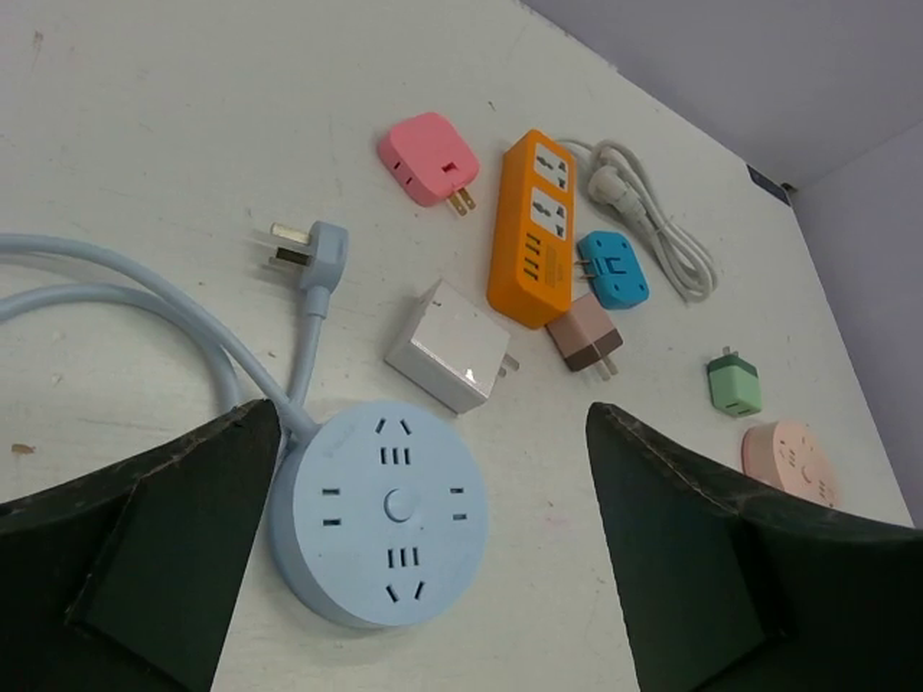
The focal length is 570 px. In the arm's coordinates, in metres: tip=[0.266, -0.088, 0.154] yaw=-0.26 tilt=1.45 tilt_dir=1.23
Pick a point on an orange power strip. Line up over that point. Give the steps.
Orange power strip: at (534, 234)
Going straight down, the gripper lands at: (273, 510)
Offset right in the image ≈ 0.140 m
Offset up in the image ≈ 0.208 m
Image right, in the arm's axes = (cos(yaw), sin(yaw)) = (cos(-0.26), sin(-0.26)) = (0.966, -0.257)
Image up, in the arm's axes = (-sin(yaw), cos(yaw)) = (0.257, 0.966)
Move = offset right × image right + offset up × image up = 0.140 × (0.966, -0.257) + 0.208 × (0.257, 0.966) = (0.189, 0.165) m
Goal = tip + move = (0.266, -0.088) + (0.189, 0.165) = (0.455, 0.077) m
Length of the move = √(0.189² + 0.165²) = 0.251 m
Lined up to begin with (within 0.02 m)? 0.251 ≥ 0.02, so no
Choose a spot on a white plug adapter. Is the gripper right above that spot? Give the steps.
White plug adapter: at (450, 346)
Going straight down, the gripper lands at: (273, 510)
Offset right in the image ≈ 0.078 m
Offset up in the image ≈ 0.100 m
Image right, in the arm's axes = (cos(yaw), sin(yaw)) = (cos(-0.26), sin(-0.26)) = (0.966, -0.257)
Image up, in the arm's axes = (-sin(yaw), cos(yaw)) = (0.257, 0.966)
Move = offset right × image right + offset up × image up = 0.078 × (0.966, -0.257) + 0.100 × (0.257, 0.966) = (0.101, 0.077) m
Goal = tip + move = (0.266, -0.088) + (0.101, 0.077) = (0.367, -0.011) m
Length of the move = √(0.101² + 0.077²) = 0.127 m
Lined up (within 0.02 m)? 0.127 ≥ 0.02, so no
